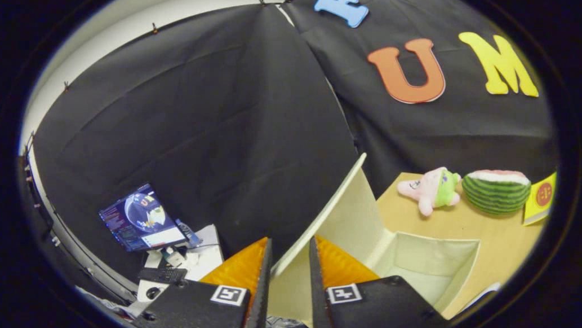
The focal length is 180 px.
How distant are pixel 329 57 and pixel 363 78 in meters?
0.213

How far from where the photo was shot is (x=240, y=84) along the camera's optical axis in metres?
0.683

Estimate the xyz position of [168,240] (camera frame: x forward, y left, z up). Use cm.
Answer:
(61.1, 55.2, -39.7)

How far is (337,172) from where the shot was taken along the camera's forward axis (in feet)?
2.958

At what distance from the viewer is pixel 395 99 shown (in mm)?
628

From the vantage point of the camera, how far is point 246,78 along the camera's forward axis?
682mm

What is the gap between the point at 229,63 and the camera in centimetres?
63.5

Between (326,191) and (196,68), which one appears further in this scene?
(326,191)

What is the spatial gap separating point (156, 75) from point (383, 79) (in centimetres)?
96.7

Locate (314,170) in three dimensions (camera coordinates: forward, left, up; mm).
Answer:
(868, -111, -37)

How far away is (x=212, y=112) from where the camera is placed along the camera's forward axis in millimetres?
674

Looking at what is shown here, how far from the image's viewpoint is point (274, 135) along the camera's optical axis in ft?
2.544

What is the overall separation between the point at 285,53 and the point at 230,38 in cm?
28.0

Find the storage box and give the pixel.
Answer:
(431, 264)

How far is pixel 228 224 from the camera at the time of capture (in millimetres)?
826

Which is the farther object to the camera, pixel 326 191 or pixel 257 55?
pixel 326 191

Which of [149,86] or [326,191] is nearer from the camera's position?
[149,86]

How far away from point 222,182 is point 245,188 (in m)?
0.115
